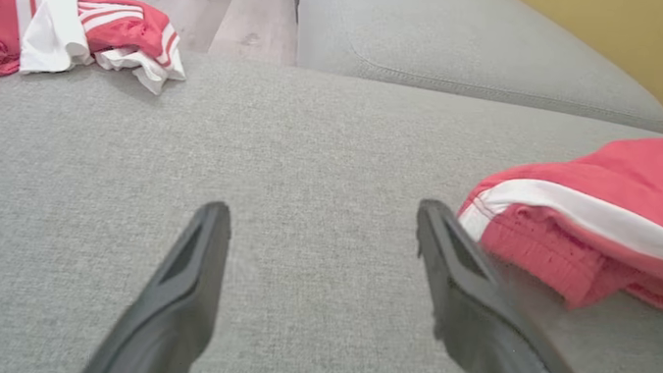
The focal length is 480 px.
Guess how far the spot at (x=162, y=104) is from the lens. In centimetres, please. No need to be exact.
It's roughly 34 cm from the lens.
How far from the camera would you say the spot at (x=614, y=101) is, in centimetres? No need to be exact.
72 cm from the camera.
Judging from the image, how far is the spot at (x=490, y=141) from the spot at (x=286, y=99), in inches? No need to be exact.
They're about 7 in apart.
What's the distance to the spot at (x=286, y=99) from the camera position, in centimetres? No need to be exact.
Close to 39 cm.
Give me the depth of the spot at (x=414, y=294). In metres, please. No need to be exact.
The depth is 0.24 m.
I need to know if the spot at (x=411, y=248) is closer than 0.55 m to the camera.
yes
